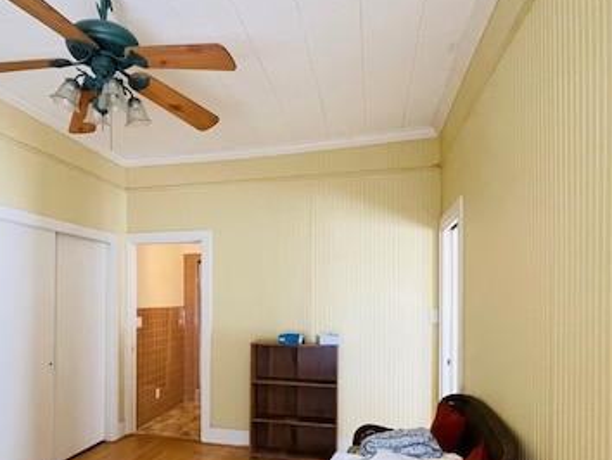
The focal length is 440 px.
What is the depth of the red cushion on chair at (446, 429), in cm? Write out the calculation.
Endpoints: (455, 407), (442, 449)
Physical size ≈ 24.5 cm
Size in the image = √((455 − 442)² + (449 − 407)²) = 44 px
Depth = focal length × physical size / size in the image = 440 × 24.5 / 44 = 245.0 cm
